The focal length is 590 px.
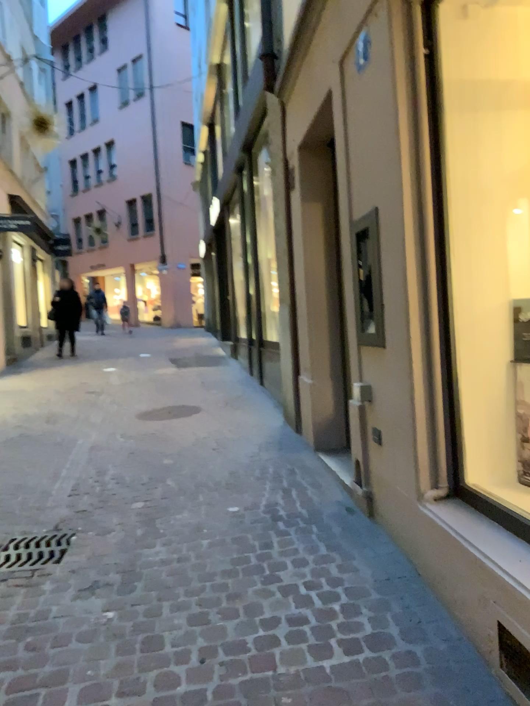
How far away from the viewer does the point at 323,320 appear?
4.53 meters

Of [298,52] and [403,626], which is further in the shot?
[298,52]

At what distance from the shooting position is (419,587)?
239 centimetres

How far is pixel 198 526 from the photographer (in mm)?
3182

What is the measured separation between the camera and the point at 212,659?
6.70 ft

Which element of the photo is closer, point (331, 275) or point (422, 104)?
point (422, 104)

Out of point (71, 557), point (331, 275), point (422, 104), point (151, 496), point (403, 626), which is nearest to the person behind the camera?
point (403, 626)

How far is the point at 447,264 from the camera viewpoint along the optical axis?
2.43 m

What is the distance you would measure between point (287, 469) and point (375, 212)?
2.04 meters

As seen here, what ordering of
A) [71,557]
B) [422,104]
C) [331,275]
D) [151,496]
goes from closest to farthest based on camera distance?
[422,104], [71,557], [151,496], [331,275]

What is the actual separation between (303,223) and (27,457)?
287 centimetres

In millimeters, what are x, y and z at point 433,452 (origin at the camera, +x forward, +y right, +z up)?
(2445, 705, -445)

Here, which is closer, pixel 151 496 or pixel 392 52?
pixel 392 52

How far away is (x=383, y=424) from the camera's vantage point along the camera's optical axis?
110 inches

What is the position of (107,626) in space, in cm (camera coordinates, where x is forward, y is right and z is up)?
(229, -61, -109)

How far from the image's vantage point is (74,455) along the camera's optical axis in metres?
4.76

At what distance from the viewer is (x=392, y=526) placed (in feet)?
9.28

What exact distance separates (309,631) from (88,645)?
0.82 metres

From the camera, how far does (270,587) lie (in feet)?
8.14

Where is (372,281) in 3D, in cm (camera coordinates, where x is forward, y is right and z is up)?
(277, 51, 30)

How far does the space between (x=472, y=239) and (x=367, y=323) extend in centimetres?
67

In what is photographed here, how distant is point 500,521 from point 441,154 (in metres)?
1.44

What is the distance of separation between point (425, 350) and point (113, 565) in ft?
5.79
